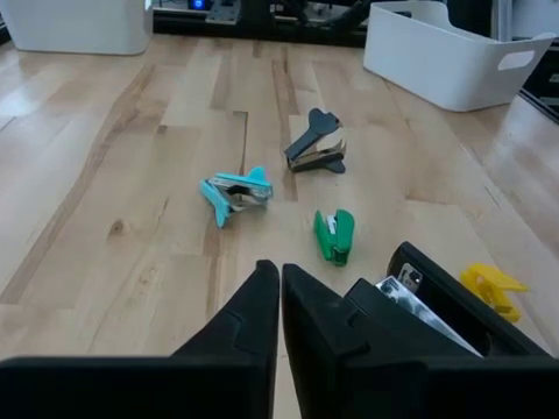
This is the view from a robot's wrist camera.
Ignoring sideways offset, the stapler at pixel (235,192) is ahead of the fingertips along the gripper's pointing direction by 0.14 m.
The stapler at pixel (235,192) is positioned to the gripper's left.
